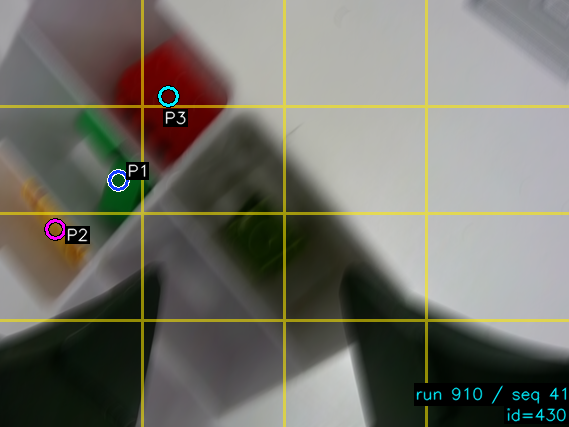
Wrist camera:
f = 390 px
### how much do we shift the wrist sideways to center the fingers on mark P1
Estimate: 76mm left.

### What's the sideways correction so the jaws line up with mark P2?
Probably 132mm left.

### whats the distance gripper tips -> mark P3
132mm from the fingertips.

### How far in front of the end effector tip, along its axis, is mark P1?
Mark P1 is 81mm ahead.

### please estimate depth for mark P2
The camera is 257mm from mark P2.

